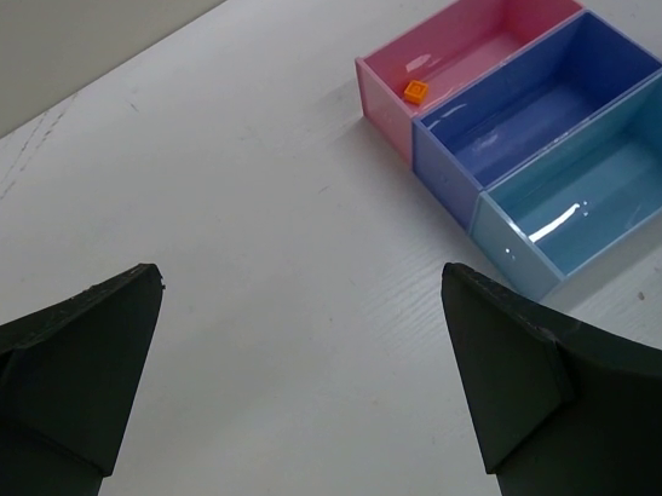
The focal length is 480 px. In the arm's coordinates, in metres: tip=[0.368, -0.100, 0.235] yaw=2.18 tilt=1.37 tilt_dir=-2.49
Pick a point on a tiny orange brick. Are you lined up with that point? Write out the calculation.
Tiny orange brick: pixel (415, 91)
Where the gripper would land, going straight down: (363, 381)
Error right in the image ≈ 0.061 m
Error up in the image ≈ 0.245 m
Image right, in the arm's axes = (cos(yaw), sin(yaw)) = (cos(2.18), sin(2.18)) = (-0.572, 0.820)
Image up, in the arm's axes = (-sin(yaw), cos(yaw)) = (-0.820, -0.572)
Move = error right × image right + error up × image up = 0.061 × (-0.572, 0.820) + 0.245 × (-0.820, -0.572) = (-0.236, -0.090) m
New position = tip + move = (0.368, -0.100) + (-0.236, -0.090) = (0.132, -0.190) m
Length of the move = √((-0.236)² + (-0.090)²) = 0.253 m
Lined up (within 0.02 m)? 0.253 ≥ 0.02, so no
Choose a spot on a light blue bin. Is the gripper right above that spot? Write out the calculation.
Light blue bin: pixel (591, 190)
Where the gripper would land, going straight down: (363, 381)
Error right in the image ≈ 0.187 m
Error up in the image ≈ 0.138 m
Image right, in the arm's axes = (cos(yaw), sin(yaw)) = (cos(2.18), sin(2.18)) = (-0.572, 0.820)
Image up, in the arm's axes = (-sin(yaw), cos(yaw)) = (-0.820, -0.572)
Move = error right × image right + error up × image up = 0.187 × (-0.572, 0.820) + 0.138 × (-0.820, -0.572) = (-0.220, 0.074) m
New position = tip + move = (0.368, -0.100) + (-0.220, 0.074) = (0.148, -0.026) m
Length of the move = √((-0.220)² + 0.074²) = 0.232 m
Lined up (within 0.02 m)? 0.232 ≥ 0.02, so no
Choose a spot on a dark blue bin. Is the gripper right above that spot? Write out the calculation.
Dark blue bin: pixel (566, 79)
Where the gripper would land, going straight down: (363, 381)
Error right in the image ≈ 0.192 m
Error up in the image ≈ 0.244 m
Image right, in the arm's axes = (cos(yaw), sin(yaw)) = (cos(2.18), sin(2.18)) = (-0.572, 0.820)
Image up, in the arm's axes = (-sin(yaw), cos(yaw)) = (-0.820, -0.572)
Move = error right × image right + error up × image up = 0.192 × (-0.572, 0.820) + 0.244 × (-0.820, -0.572) = (-0.310, 0.018) m
New position = tip + move = (0.368, -0.100) + (-0.310, 0.018) = (0.058, -0.082) m
Length of the move = √((-0.310)² + 0.018²) = 0.311 m
Lined up (within 0.02 m)? 0.311 ≥ 0.02, so no
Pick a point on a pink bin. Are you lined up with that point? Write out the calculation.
Pink bin: pixel (475, 34)
Where the gripper would land, going straight down: (363, 381)
Error right in the image ≈ 0.120 m
Error up in the image ≈ 0.296 m
Image right, in the arm's axes = (cos(yaw), sin(yaw)) = (cos(2.18), sin(2.18)) = (-0.572, 0.820)
Image up, in the arm's axes = (-sin(yaw), cos(yaw)) = (-0.820, -0.572)
Move = error right × image right + error up × image up = 0.120 × (-0.572, 0.820) + 0.296 × (-0.820, -0.572) = (-0.311, -0.071) m
New position = tip + move = (0.368, -0.100) + (-0.311, -0.071) = (0.057, -0.171) m
Length of the move = √((-0.311)² + (-0.071)²) = 0.319 m
Lined up (within 0.02 m)? 0.319 ≥ 0.02, so no
